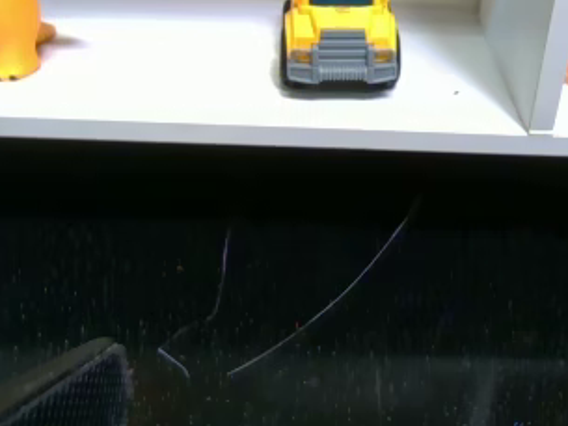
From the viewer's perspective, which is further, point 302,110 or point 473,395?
point 302,110

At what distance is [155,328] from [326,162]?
7.21 inches

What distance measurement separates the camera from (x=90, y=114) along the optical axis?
0.308 meters

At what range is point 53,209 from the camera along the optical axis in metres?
0.407

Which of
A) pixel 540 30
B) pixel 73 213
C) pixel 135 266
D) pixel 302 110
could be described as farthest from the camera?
pixel 73 213

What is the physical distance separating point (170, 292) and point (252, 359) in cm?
6.8

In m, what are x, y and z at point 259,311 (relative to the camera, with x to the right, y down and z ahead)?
(-0.011, 0.052, 0.323)

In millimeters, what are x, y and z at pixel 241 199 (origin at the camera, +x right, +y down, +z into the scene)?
(-26, -9, 409)

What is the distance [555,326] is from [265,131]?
180 millimetres

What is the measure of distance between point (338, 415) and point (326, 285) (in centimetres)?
8.6

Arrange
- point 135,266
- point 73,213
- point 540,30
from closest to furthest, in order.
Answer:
point 540,30 < point 135,266 < point 73,213

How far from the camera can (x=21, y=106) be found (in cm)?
31.6

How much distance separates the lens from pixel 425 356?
0.950 ft

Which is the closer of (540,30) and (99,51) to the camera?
(540,30)

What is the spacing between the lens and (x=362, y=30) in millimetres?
298

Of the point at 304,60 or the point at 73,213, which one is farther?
the point at 73,213

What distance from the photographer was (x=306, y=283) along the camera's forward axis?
0.337 metres

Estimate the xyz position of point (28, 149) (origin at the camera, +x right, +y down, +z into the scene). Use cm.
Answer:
(-18.2, -4.6, 47.2)

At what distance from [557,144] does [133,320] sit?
0.754 feet

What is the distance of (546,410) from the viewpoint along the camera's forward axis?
0.847 feet

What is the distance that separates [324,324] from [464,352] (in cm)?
7.2

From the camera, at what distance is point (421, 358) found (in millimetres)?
288

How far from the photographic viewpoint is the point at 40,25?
0.350 meters
